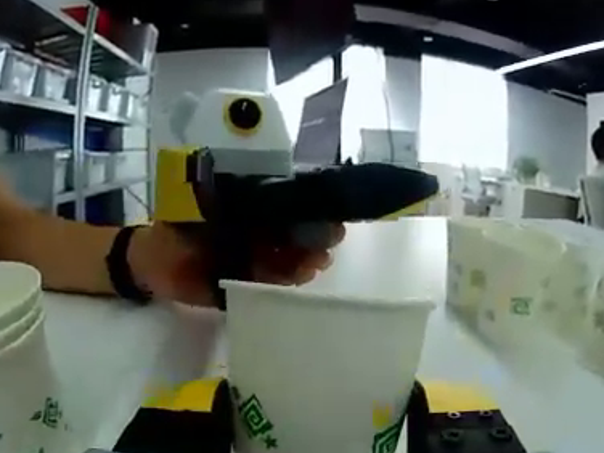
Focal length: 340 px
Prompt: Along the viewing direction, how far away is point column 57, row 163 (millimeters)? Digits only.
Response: 1118

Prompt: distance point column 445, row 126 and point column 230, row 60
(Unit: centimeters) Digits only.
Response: 341.1

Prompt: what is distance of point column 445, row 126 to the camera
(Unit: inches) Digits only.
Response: 188.2

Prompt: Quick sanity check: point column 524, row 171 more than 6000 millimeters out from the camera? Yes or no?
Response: no

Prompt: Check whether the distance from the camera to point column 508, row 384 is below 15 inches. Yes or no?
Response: yes

